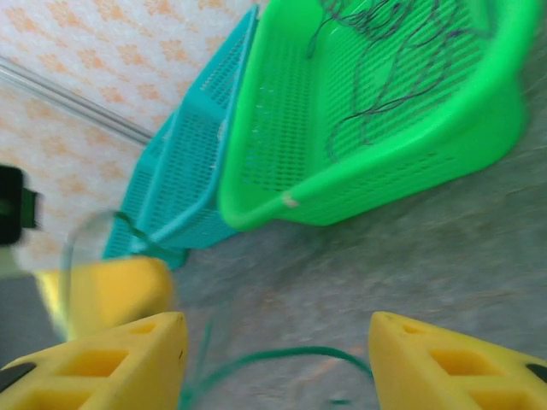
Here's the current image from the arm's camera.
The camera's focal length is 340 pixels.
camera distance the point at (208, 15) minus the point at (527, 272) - 38.8 cm
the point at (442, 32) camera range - 29.7 cm
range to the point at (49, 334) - 11.2 cm
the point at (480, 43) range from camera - 25.8 cm
